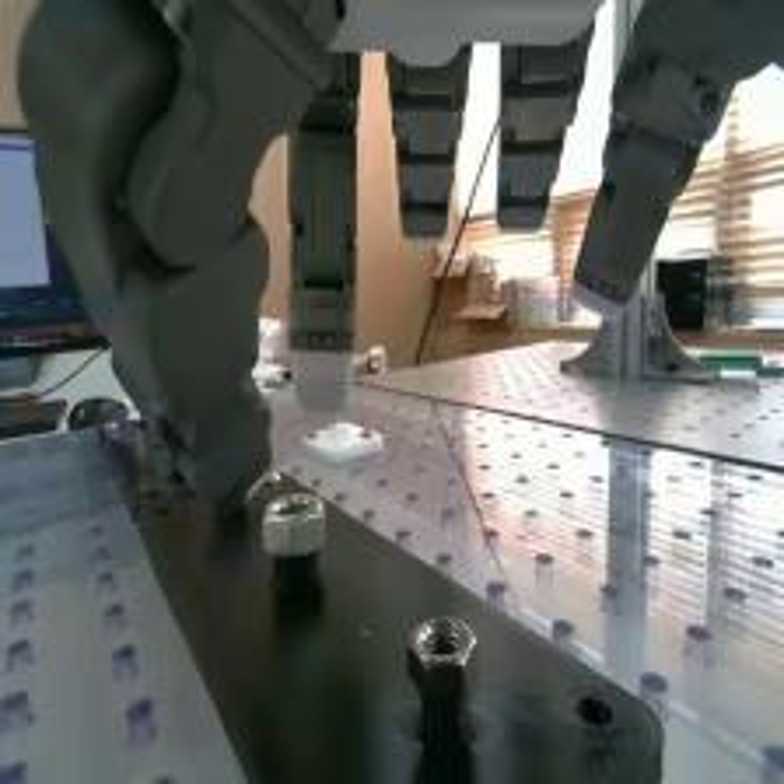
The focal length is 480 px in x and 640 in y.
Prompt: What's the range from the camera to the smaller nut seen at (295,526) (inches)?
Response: 5.5 inches, roughly.

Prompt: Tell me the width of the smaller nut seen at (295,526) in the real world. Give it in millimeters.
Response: Something like 18 millimeters.

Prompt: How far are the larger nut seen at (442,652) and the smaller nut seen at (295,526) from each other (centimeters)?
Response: My estimate is 5.9 centimeters.

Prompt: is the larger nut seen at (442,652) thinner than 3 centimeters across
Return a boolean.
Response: True

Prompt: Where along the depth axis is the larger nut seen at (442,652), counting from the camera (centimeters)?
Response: Its depth is about 9.7 centimeters.

